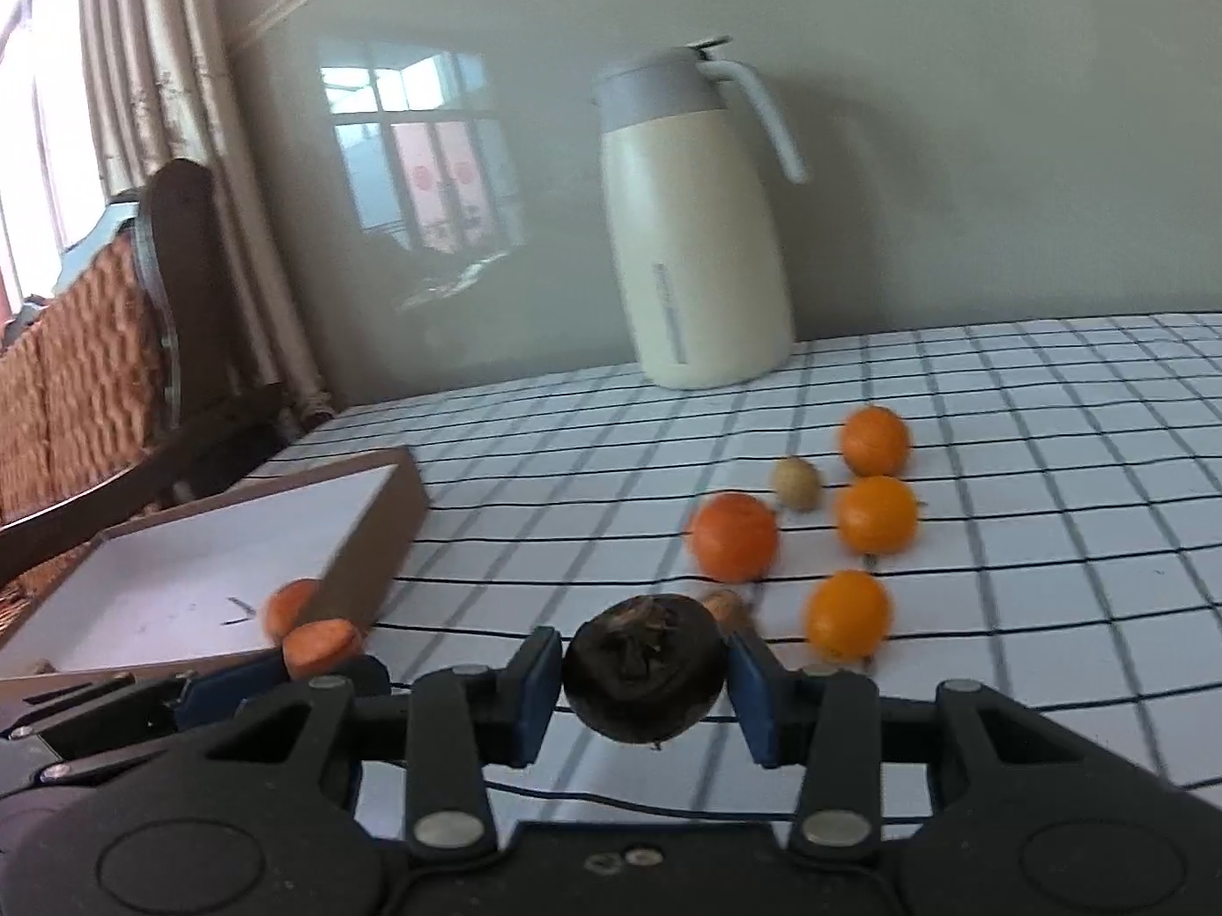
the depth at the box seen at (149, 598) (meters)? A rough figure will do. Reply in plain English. The distance from the camera to the box seen at (149, 598) is 0.39 meters.
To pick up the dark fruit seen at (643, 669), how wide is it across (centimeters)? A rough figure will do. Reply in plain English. A grasp on the dark fruit seen at (643, 669) requires a jaw opening of about 3 centimeters.
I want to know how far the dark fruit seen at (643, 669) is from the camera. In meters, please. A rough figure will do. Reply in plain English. The z-distance from the camera to the dark fruit seen at (643, 669) is 0.12 meters.
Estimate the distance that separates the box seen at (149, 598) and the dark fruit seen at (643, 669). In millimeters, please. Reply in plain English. The dark fruit seen at (643, 669) lies at a distance from the box seen at (149, 598) of about 470 millimeters.
